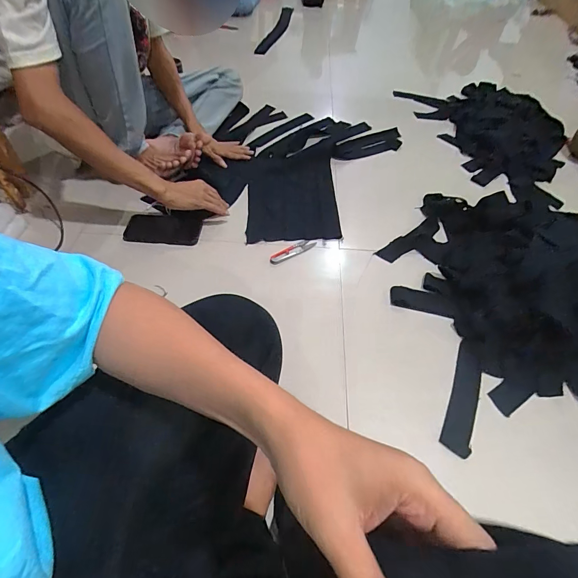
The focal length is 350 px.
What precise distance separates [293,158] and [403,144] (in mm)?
352

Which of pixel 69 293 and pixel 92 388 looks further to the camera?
pixel 92 388

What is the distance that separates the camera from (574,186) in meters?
1.00

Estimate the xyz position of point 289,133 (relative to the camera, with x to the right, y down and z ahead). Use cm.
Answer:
(0.3, -50.9, 116.1)

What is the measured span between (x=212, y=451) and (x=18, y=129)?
108.3cm

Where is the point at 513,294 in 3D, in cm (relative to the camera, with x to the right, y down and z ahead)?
(43.6, 1.2, 68.9)

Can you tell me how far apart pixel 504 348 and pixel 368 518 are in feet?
1.83

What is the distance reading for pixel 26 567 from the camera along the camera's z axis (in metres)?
0.25

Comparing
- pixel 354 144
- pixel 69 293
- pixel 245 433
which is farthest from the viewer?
pixel 354 144

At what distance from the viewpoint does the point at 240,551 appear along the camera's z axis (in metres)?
0.38

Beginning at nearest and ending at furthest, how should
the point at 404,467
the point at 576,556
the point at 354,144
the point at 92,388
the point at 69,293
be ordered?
the point at 576,556, the point at 404,467, the point at 69,293, the point at 92,388, the point at 354,144

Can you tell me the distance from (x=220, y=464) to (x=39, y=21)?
719 mm

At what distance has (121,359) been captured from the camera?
0.33m

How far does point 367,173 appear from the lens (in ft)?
3.46

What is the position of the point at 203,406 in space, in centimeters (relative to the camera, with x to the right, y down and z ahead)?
(-7.0, 9.6, 29.1)

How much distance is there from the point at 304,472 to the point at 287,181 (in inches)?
36.33

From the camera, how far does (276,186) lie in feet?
3.38

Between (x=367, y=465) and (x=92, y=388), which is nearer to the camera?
(x=367, y=465)

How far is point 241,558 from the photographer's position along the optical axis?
1.246ft

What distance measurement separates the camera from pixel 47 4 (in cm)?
58.3

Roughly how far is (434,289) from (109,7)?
2.509 feet

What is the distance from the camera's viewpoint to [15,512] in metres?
0.26

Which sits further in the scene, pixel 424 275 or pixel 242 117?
pixel 242 117
